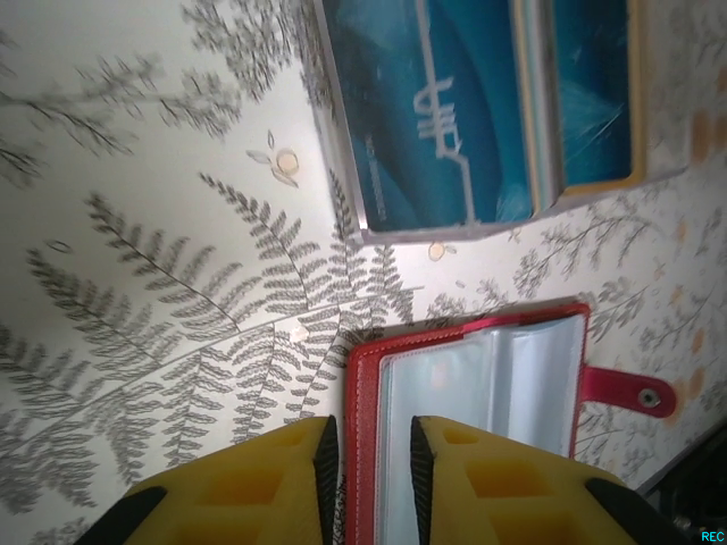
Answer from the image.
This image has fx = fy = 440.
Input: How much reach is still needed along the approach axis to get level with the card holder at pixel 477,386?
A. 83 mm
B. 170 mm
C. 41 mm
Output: A
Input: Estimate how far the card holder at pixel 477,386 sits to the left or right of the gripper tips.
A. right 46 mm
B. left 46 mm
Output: A
